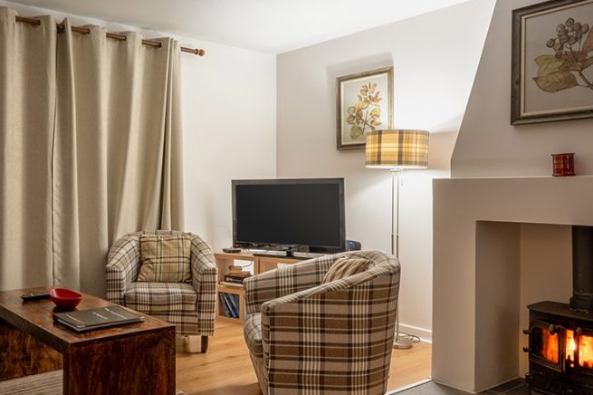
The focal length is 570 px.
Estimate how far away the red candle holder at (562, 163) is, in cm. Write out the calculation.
Opposite edges: (563, 152), (563, 177)
Actual span across the line of sight: about 11.5 cm
Span in pixels = 177 - 152 = 25 px
Depth = focal length * actual span / span in pixels = 570 * 11.5 / 25 = 262.2 cm
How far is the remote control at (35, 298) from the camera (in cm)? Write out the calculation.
Opposite edges: (21, 299), (50, 295)
Actual span across the line of sight: about 15.9 cm
Span in pixels = sqrt((50 - 21)^2 + (299 - 295)^2) = 29 px
Depth = focal length * actual span / span in pixels = 570 * 15.9 / 29 = 312.5 cm
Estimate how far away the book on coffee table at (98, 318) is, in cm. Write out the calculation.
Opposite edges: (57, 324), (137, 313)
Actual span across the line of sight: about 34.9 cm
Span in pixels = sqrt((137 - 57)^2 + (324 - 313)^2) = 81 px
Depth = focal length * actual span / span in pixels = 570 * 34.9 / 81 = 245.6 cm
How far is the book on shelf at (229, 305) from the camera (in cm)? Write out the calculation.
Opposite edges: (229, 293), (229, 318)
Actual span across the line of sight: about 20.6 cm
Span in pixels = 318 - 293 = 25 px
Depth = focal length * actual span / span in pixels = 570 * 20.6 / 25 = 469.7 cm
